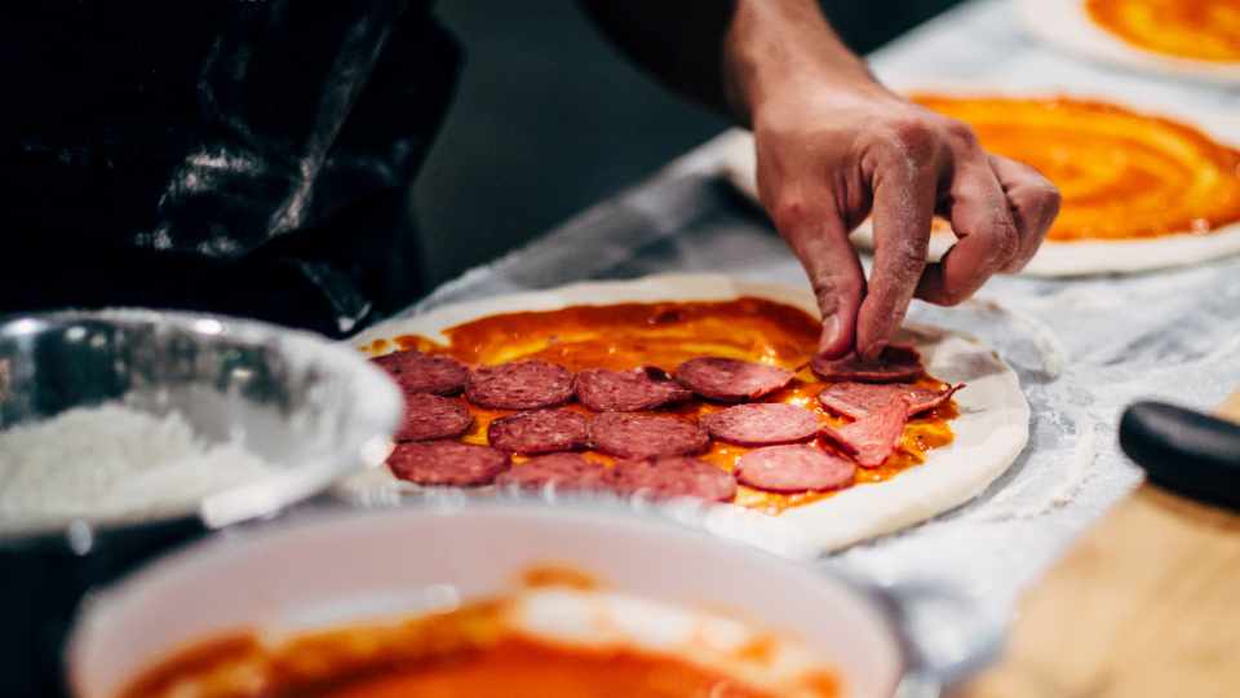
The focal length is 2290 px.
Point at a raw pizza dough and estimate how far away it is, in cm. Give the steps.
Pixel: (823, 517)
Edge pixels: (353, 341), (1014, 455)
Apparent span = sqrt((1014 - 353)**2 + (455 - 341)**2) = 671 px
True span ~ 29.0 cm
Distance = focal length * true span / apparent span = 2290 * 29.0 / 671 = 99.0 cm
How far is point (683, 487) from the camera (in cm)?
94.9
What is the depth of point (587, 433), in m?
1.003
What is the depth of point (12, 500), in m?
0.788
